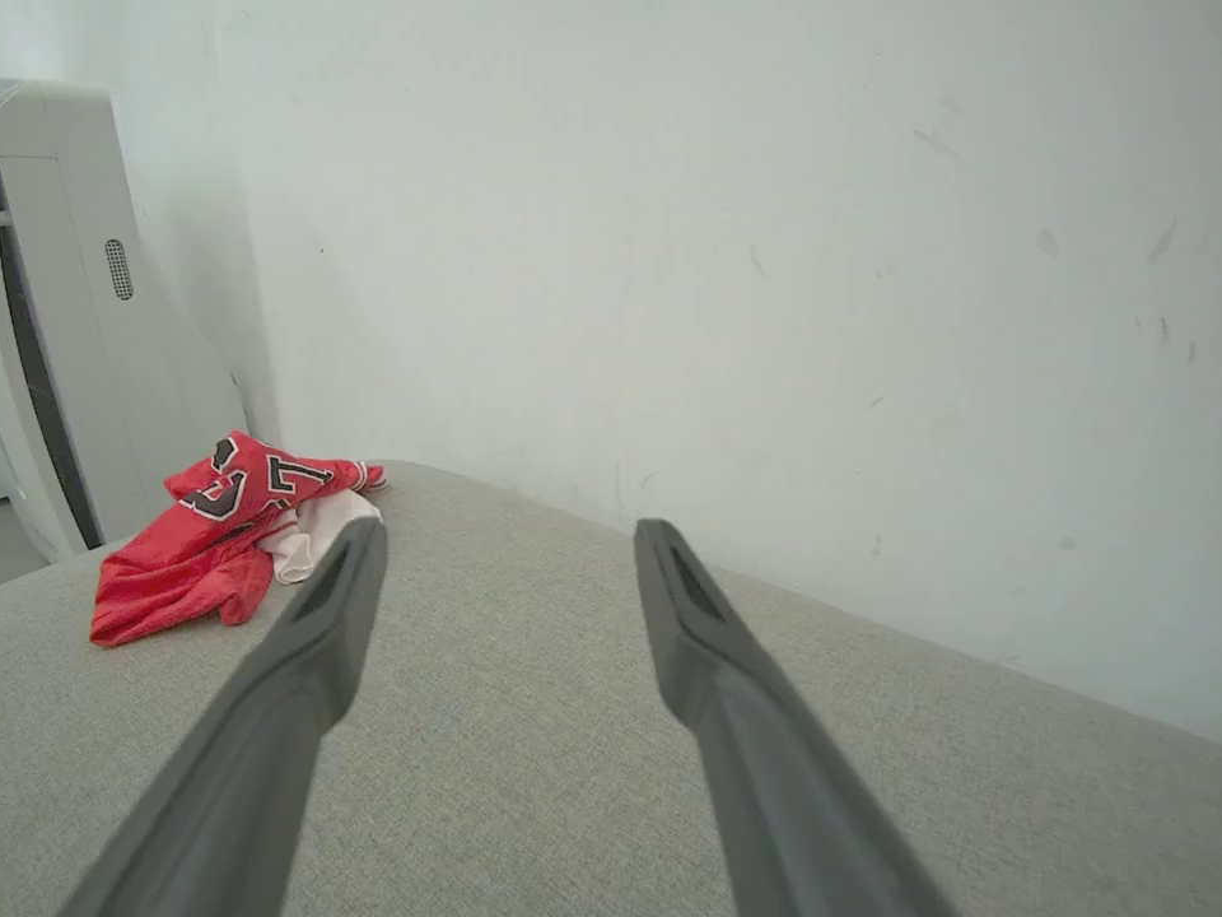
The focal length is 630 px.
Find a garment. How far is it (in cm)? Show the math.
Location: (191, 568)
Endpoints: (110, 645), (298, 459)
Size in pixels = √((298 - 110)² + (645 - 459)²) = 264 px
Actual size ≈ 17.5 cm
Distance from the camera = focal length · actual size / size in pixels = 630 · 17.5 / 264 = 41.8 cm
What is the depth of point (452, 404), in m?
0.852
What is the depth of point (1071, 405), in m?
0.434
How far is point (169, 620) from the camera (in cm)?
39.7
